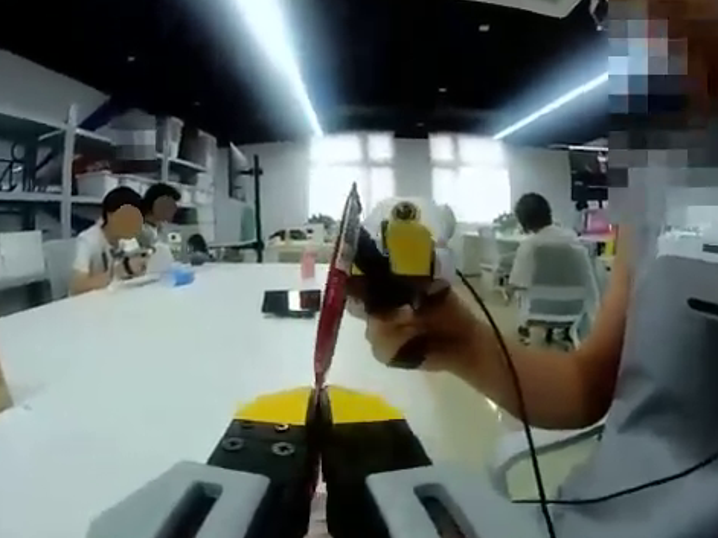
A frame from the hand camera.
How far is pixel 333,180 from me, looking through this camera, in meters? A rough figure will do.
4.8 m
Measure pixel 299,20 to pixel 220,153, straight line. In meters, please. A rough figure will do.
2.9 m
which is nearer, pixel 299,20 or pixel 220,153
Pixel 299,20
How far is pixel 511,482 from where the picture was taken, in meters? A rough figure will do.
0.4 m
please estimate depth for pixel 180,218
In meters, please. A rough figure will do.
3.5 m
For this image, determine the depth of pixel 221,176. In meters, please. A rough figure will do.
4.4 m
